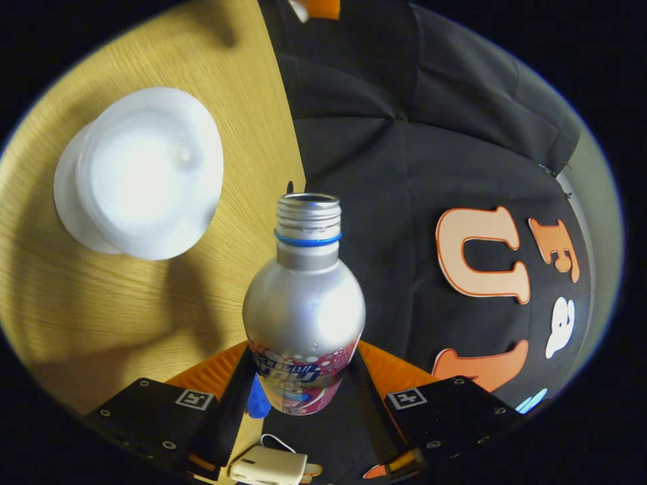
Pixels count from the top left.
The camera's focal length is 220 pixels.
| farther of the bottle at column 304, row 316 and the surface at column 451, row 287 | the surface at column 451, row 287 |
| the surface at column 422, row 314 distance to camera | 16.9 inches |
| the surface at column 393, row 236 z distance from camera | 20.9 inches |
| the surface at column 282, row 279 distance to camera | 3.5 inches |
| the surface at column 464, row 145 behind the surface at column 228, row 354 (depth) | 19.5 inches |
| the surface at column 385, row 378 depth estimate | 3.5 inches |
